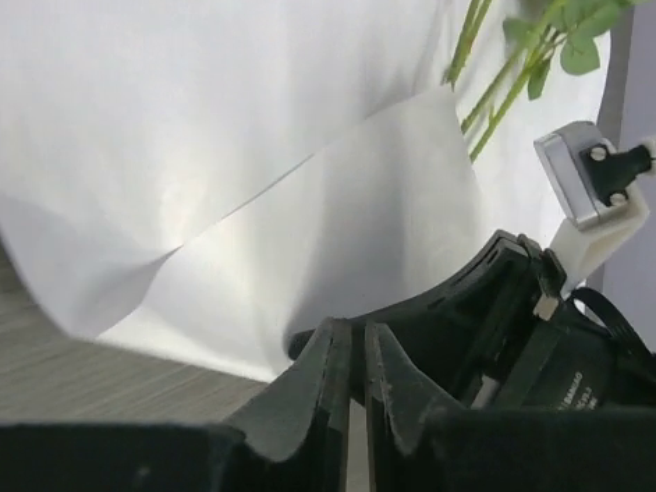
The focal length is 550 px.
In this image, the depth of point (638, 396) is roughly 21.9 cm.
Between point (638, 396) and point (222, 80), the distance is 21.9 cm.
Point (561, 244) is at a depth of 22.4 cm.
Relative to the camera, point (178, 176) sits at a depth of 22.3 cm.
